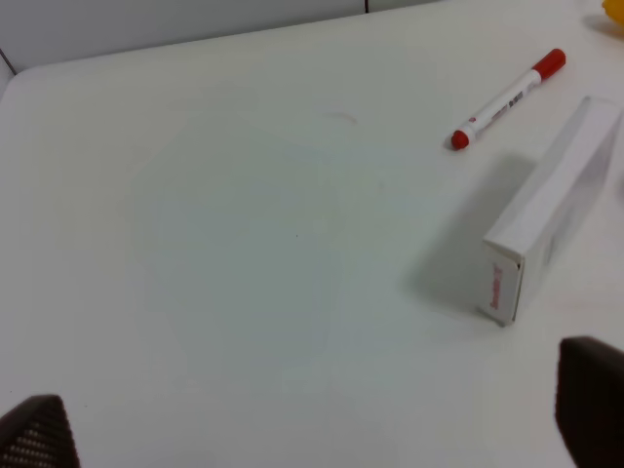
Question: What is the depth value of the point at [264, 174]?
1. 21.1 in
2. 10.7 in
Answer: 1. 21.1 in

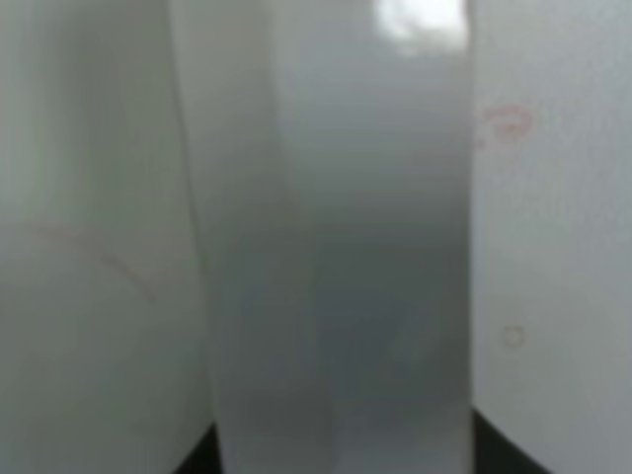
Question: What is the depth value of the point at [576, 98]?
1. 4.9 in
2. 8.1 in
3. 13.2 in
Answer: 1. 4.9 in

